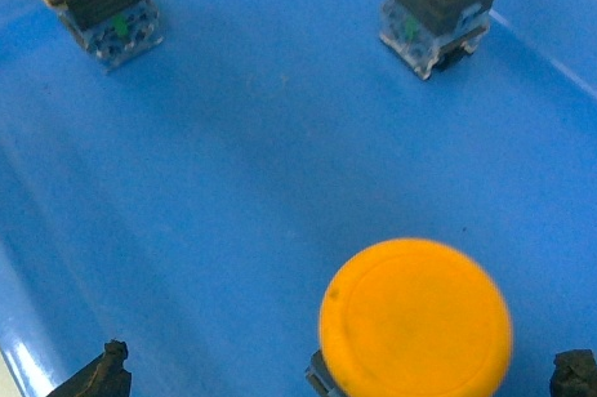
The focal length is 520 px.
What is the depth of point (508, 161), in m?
0.199
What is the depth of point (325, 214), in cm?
19.3
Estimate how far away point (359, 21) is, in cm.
23.3
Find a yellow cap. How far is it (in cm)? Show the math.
Pixel: (414, 333)
Edge pixels: (319, 332), (512, 332)
Span in the image = 512 - 319 = 193 px
True span ~ 3.8 cm
Depth = focal length * true span / span in the image = 520 * 3.8 / 193 = 10.2 cm
